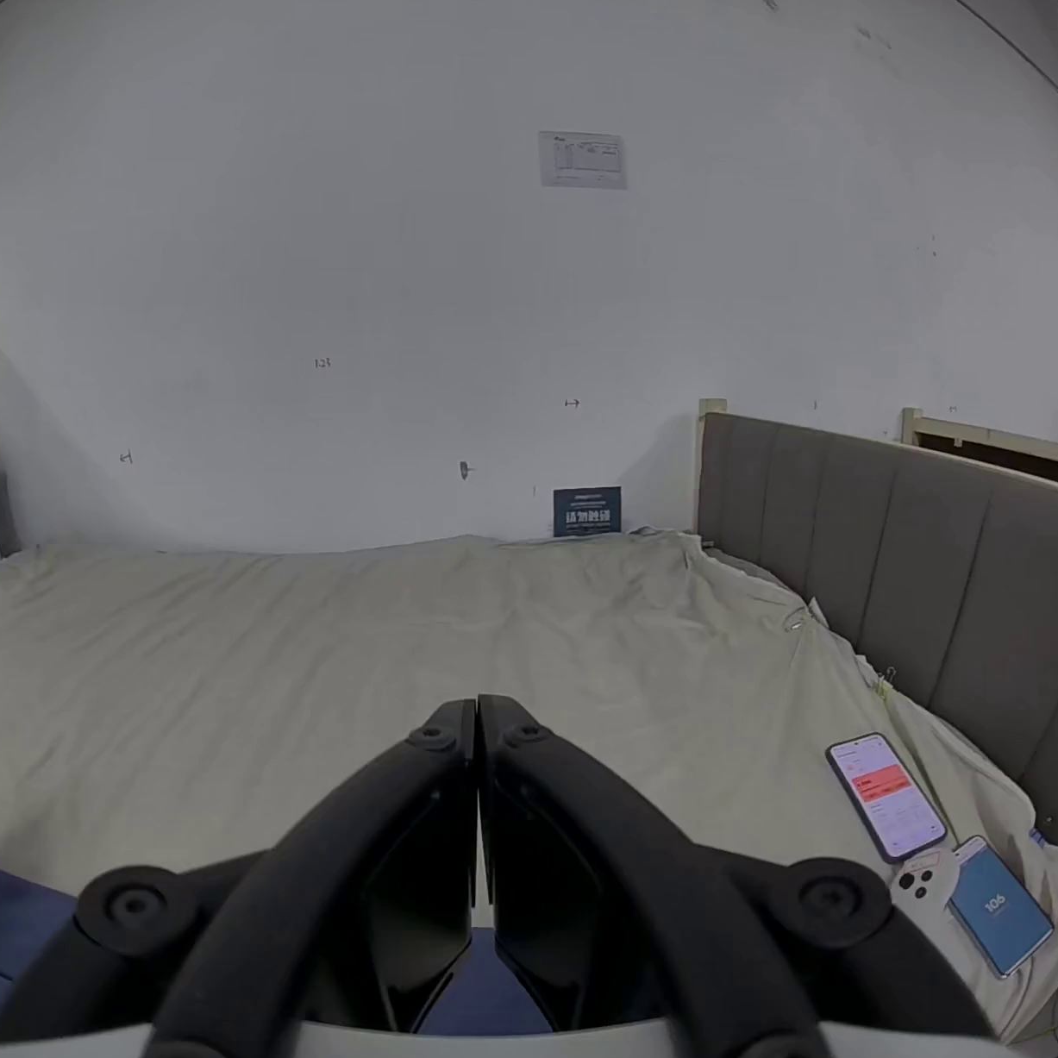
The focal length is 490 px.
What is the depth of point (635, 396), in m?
1.18
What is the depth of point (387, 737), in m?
0.51
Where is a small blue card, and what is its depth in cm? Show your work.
Location: (579, 510)
Edge pixels: (554, 513), (620, 510)
Size in the image = sqrt((620 - 554)**2 + (513 - 510)**2) = 66 px
Physical size ~ 17.3 cm
Depth = focal length * physical size / size in the image = 490 * 17.3 / 66 = 128.4 cm
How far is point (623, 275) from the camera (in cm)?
111.7
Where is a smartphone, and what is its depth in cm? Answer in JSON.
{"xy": [860, 776], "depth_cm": 34.5}
